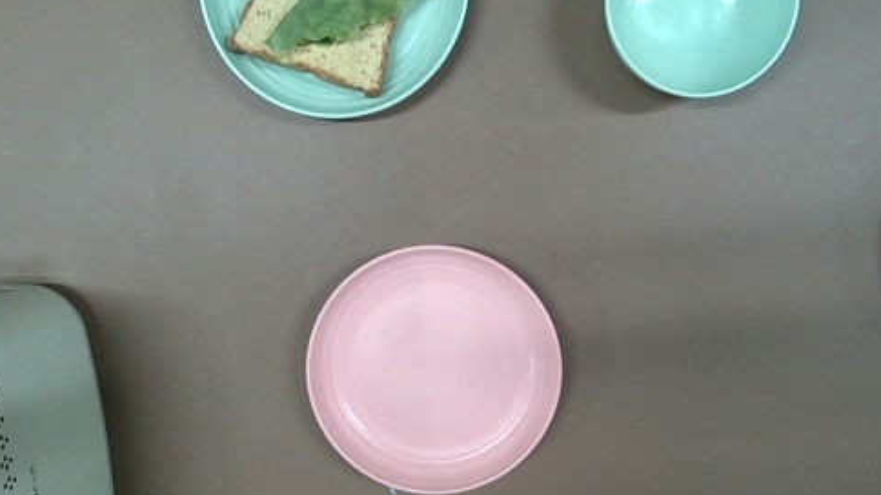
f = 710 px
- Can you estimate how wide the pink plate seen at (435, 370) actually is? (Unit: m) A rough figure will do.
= 0.20
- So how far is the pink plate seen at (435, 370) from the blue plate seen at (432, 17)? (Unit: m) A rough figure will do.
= 0.27
